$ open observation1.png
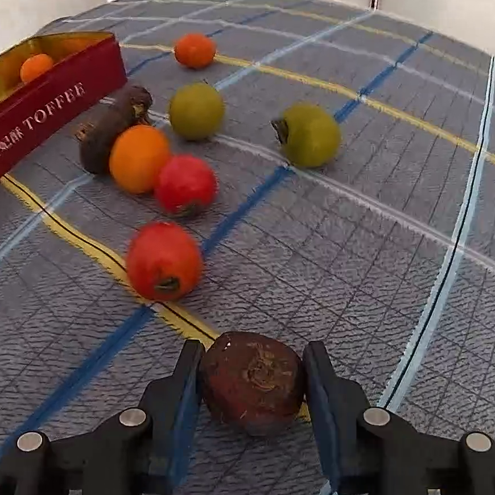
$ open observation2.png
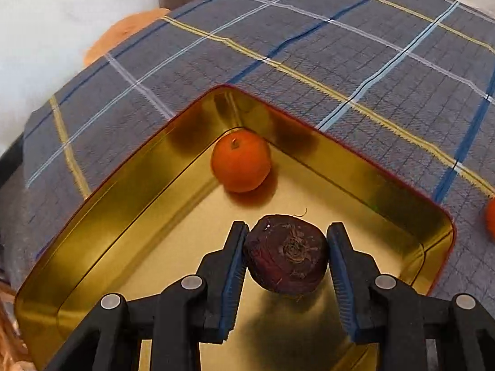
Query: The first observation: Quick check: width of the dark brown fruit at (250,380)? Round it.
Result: approx. 0.03m
